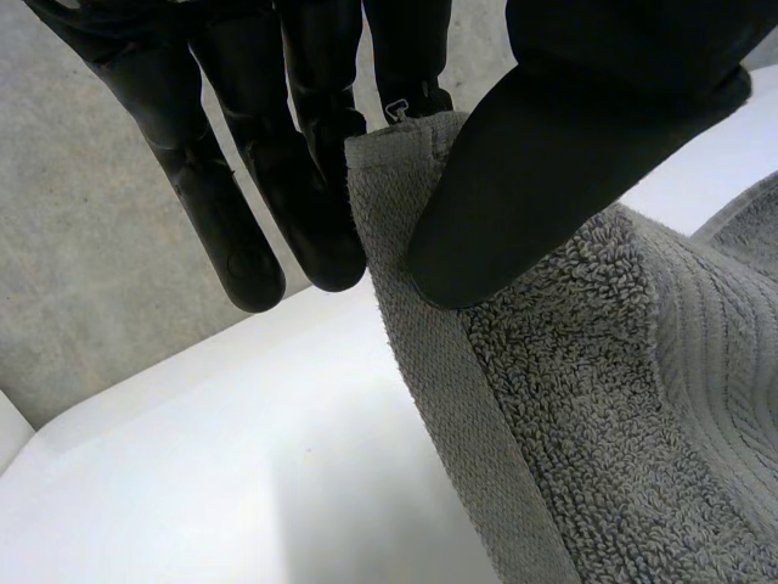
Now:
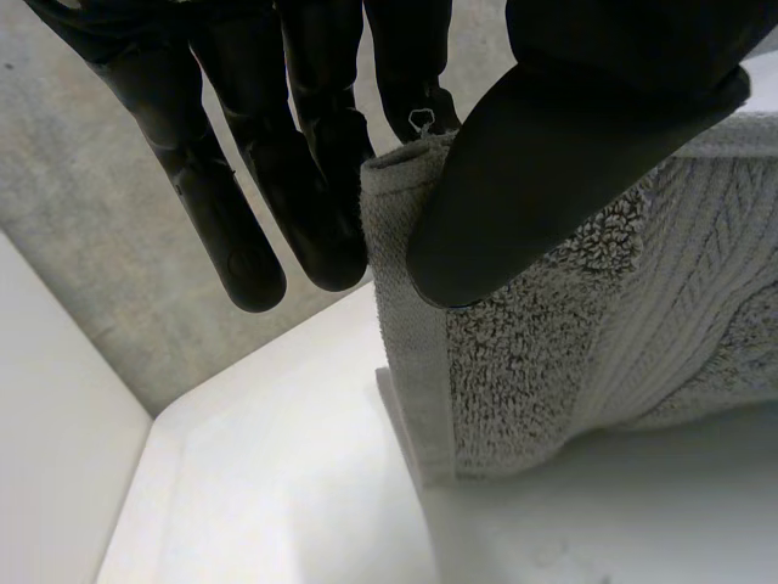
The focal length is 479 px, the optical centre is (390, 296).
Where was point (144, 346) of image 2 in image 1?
[30, 345]
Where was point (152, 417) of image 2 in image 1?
[34, 429]
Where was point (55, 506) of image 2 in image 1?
out of view
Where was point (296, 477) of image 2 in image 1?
[120, 559]
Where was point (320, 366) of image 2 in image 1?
[216, 392]
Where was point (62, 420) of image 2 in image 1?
out of view
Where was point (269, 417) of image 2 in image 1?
[137, 455]
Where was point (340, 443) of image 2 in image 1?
[189, 514]
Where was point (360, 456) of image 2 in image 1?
[200, 542]
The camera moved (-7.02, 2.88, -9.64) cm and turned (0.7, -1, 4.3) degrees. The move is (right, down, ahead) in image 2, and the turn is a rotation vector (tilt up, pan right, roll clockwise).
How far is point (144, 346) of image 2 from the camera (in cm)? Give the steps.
Match in image 1: (30, 345)
Lens distortion: small
Without the rotation = (30, 345) rotated by (-0.7, 1, -4.3) degrees = (47, 377)
Parallax in x = 47 - 144 = -97 px
Pixels from centre = 47 - 390 = -343 px
Depth = (focal length * move right - pixels from centre * move ahead) / parallax = (479 * (-7.02) - (-343) * (-9.64)) / (-97) = (-3362.58 - 3306.52) / (-97) = -6669.1 / (-97) = 68.8 cm
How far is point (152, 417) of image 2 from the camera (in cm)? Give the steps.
Match in image 1: (34, 429)
Lens distortion: small
Without the rotation = (34, 429) rotated by (-0.7, 1, -4.3) degrees = (57, 459)
Parallax in x = 57 - 152 = -95 px
Pixels from centre = 57 - 390 = -333 px
Depth = (focal length * move right - pixels from centre * move ahead) / parallax = (479 * (-7.02) - (-333) * (-9.64)) / (-95) = (-3362.58 - 3210.12) / (-95) = -6572.7 / (-95) = 69.2 cm
